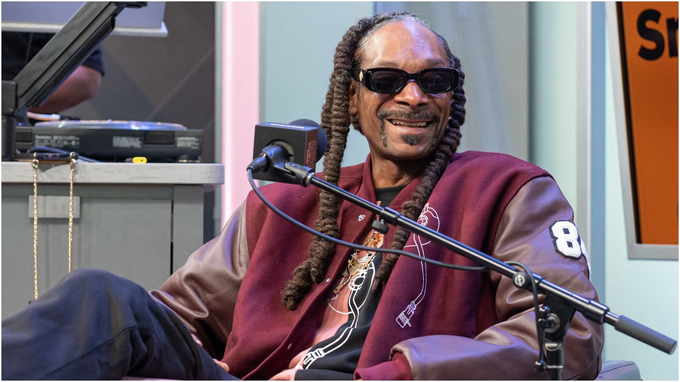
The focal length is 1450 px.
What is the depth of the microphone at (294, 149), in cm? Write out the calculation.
Edges: (253, 150), (326, 150)
Real size across the view ≈ 12.8 cm
Apparent size = 326 − 253 = 73 px
Depth = focal length × real size ÷ apparent size = 1450 × 12.8 ÷ 73 = 254.2 cm
